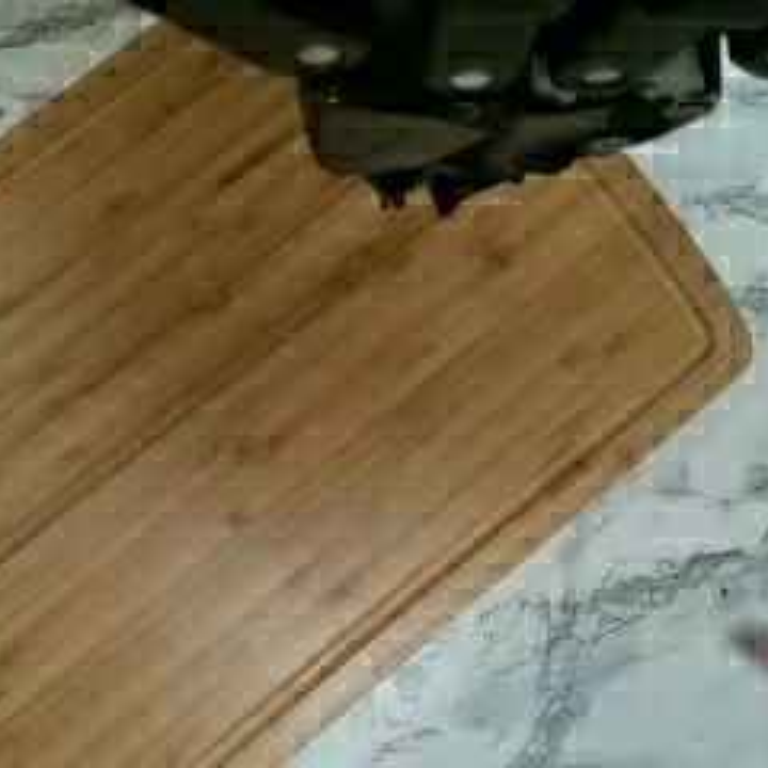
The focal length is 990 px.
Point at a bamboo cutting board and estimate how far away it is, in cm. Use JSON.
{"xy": [193, 417], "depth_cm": 42.9}
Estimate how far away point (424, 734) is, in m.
0.406
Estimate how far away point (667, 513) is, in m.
0.426
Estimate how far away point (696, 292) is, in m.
0.435
